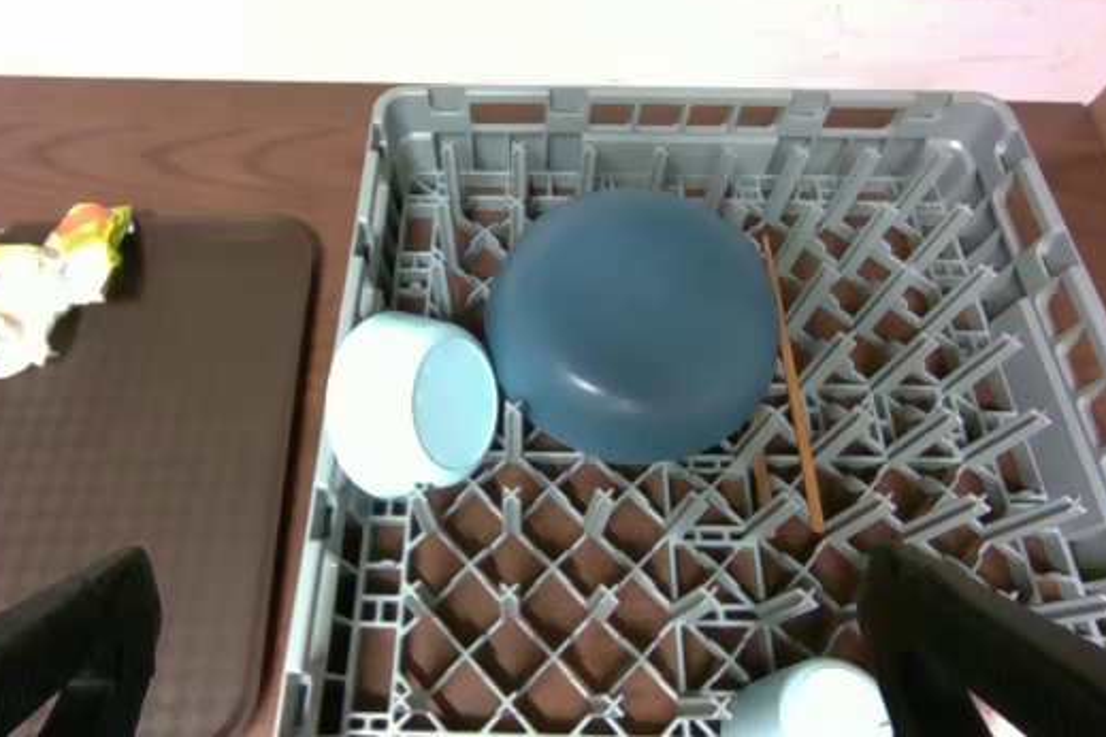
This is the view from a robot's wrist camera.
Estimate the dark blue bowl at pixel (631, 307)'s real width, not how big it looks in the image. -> 18.4 cm
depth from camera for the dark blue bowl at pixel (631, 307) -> 43.3 cm
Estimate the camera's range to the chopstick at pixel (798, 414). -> 48.4 cm
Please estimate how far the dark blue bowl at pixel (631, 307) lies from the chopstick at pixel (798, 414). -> 15.4 cm
